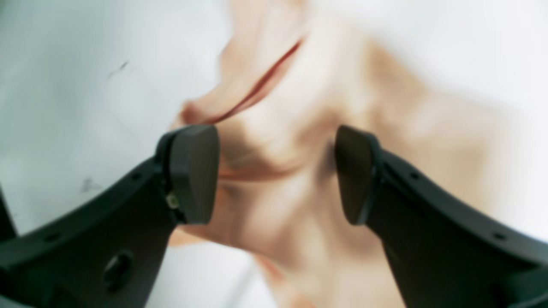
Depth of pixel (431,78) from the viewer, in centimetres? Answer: Approximately 19.9 cm.
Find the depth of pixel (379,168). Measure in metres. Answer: I'd say 0.081 m.
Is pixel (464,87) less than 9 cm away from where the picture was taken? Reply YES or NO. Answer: NO
